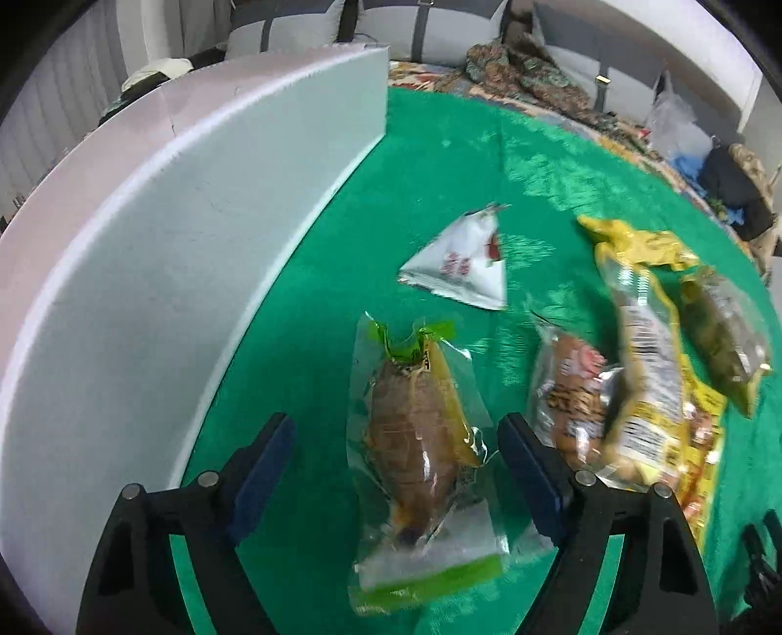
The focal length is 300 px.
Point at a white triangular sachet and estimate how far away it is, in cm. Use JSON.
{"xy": [465, 259], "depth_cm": 13.9}
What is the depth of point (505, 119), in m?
0.31
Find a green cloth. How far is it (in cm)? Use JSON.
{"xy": [440, 161], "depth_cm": 23.0}
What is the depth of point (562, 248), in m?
0.19
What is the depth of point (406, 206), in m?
0.20
